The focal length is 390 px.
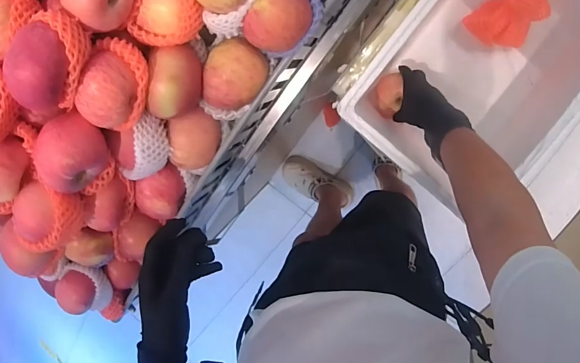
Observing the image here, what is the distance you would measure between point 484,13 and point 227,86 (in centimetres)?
51.6

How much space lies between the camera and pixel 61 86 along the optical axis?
31.8 cm

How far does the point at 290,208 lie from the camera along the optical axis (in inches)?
59.40

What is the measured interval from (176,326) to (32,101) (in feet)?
0.923

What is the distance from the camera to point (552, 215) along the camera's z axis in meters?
1.290

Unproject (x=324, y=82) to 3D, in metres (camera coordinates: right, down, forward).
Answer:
(0.062, -0.179, 0.684)

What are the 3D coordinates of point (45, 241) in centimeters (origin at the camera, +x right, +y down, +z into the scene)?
(-29.8, 7.8, 39.9)

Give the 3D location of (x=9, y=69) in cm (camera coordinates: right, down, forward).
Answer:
(-26.7, -10.0, 28.3)

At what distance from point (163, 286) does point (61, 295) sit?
11.20 inches

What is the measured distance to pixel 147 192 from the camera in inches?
19.58

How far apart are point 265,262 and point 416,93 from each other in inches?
43.52

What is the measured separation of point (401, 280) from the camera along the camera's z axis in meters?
0.421

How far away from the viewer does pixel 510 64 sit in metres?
0.665

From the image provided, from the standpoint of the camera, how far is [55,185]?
368 millimetres

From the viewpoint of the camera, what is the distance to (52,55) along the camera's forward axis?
0.289 m

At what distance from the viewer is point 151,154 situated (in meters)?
0.438
